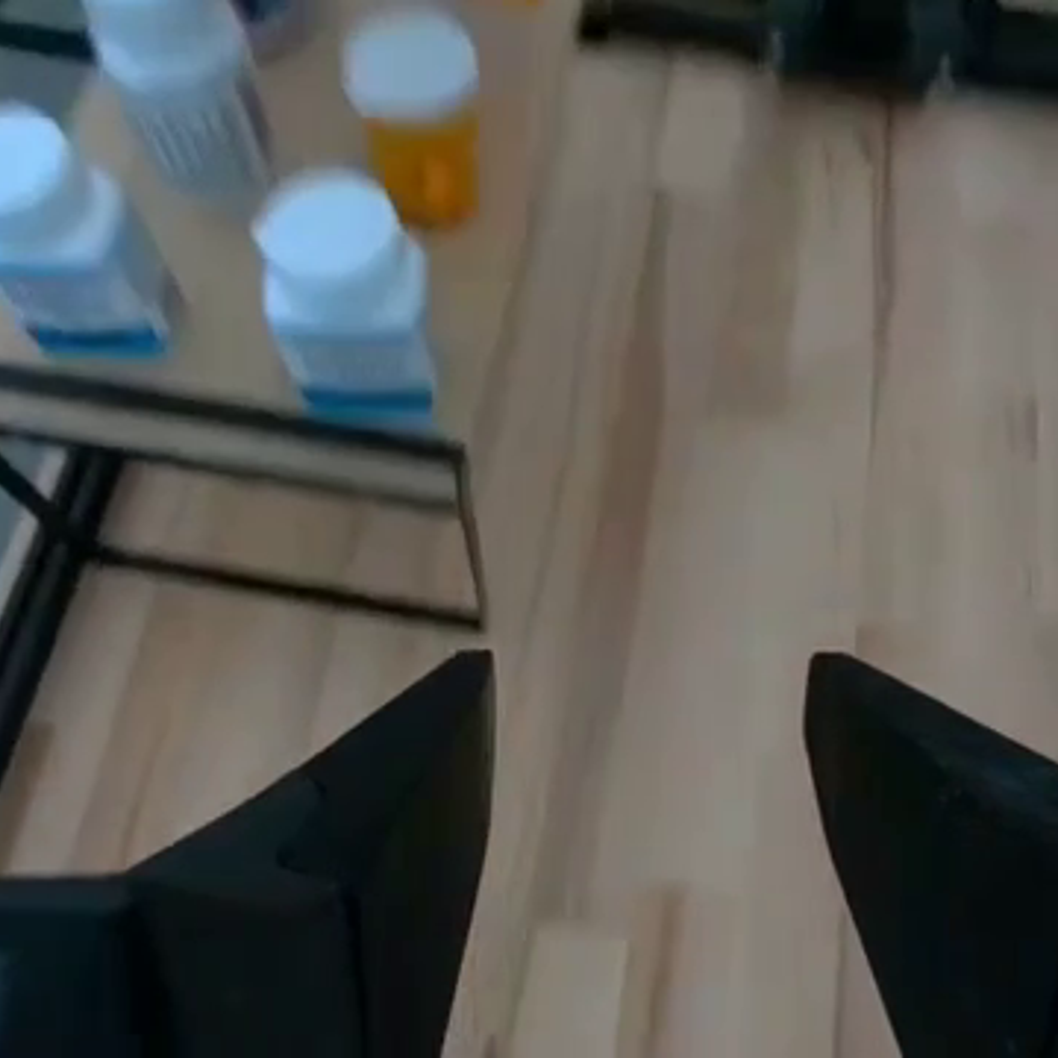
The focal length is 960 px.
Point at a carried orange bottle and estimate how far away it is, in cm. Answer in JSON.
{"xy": [412, 77], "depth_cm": 32.0}
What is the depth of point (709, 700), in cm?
46.1
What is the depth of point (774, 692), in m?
0.464
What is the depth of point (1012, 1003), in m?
0.068
